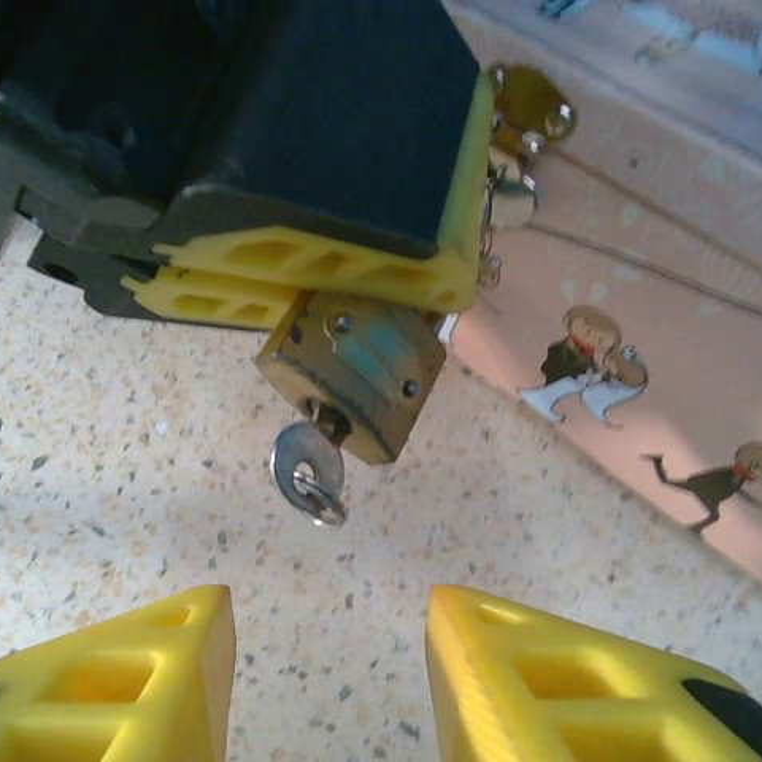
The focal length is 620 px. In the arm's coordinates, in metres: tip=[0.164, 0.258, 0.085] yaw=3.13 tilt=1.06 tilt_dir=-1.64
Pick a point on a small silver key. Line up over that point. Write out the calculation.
Small silver key: at (308, 469)
Where the gripper would land: (299, 694)
Error right in the picture ≈ -0.004 m
Error up in the picture ≈ 0.022 m
Picture right, in the arm's axes = (cos(yaw), sin(yaw)) = (cos(3.13), sin(3.13)) = (-1.000, 0.012)
Picture up, in the arm's axes = (-sin(yaw), cos(yaw)) = (-0.012, -1.000)
Move = error right · picture right + error up · picture up = -0.004 · (-1.000, 0.012) + 0.022 · (-0.012, -1.000) = (0.004, -0.022) m
New position = tip + move = (0.164, 0.258) + (0.004, -0.022) = (0.168, 0.236) m
Distance to move = √(0.004² + (-0.022)²) = 0.022 m
Lined up before the move (within 0.02 m)? 0.022 ≥ 0.02, so no
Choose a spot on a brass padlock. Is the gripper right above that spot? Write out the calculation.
Brass padlock: at (351, 373)
Where the gripper would land: (299, 694)
Error right in the picture ≈ 0.003 m
Error up in the picture ≈ 0.036 m
Picture right, in the arm's axes = (cos(yaw), sin(yaw)) = (cos(3.13), sin(3.13)) = (-1.000, 0.012)
Picture up, in the arm's axes = (-sin(yaw), cos(yaw)) = (-0.012, -1.000)
Move = error right · picture right + error up · picture up = 0.003 · (-1.000, 0.012) + 0.036 · (-0.012, -1.000) = (-0.003, -0.036) m
New position = tip + move = (0.164, 0.258) + (-0.003, -0.036) = (0.161, 0.222) m
Distance to move = √((-0.003)² + (-0.036)²) = 0.036 m
Lined up (within 0.02 m)? 0.036 ≥ 0.02, so no
